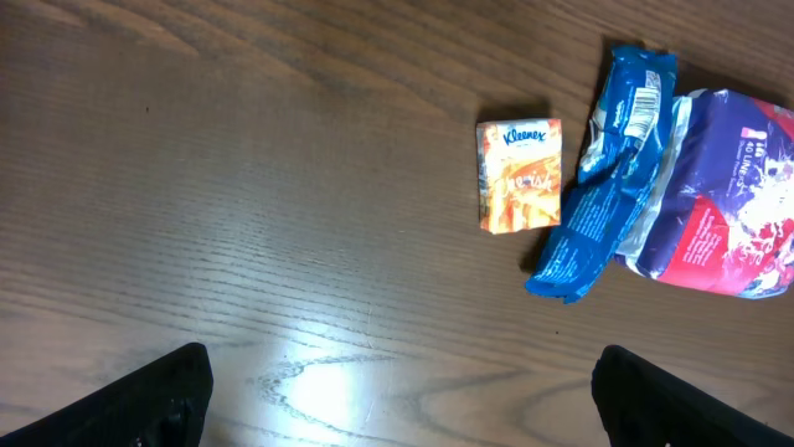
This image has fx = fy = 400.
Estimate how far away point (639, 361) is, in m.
0.082
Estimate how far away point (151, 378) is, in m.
0.076
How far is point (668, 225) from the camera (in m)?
0.271
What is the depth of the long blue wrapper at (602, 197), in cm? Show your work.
True span ≈ 18.7 cm
Edges: (564, 301), (657, 53)
Apparent span = √((657 − 564)² + (301 − 53)²) = 265 px
Distance = focal length × true span ÷ apparent span = 400 × 18.7 ÷ 265 = 28.2 cm
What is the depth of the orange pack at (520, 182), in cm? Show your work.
True span ≈ 7.2 cm
Edges: (518, 121), (523, 229)
Apparent span = √((523 − 518)² + (229 − 121)²) = 108 px
Distance = focal length × true span ÷ apparent span = 400 × 7.2 ÷ 108 = 26.7 cm
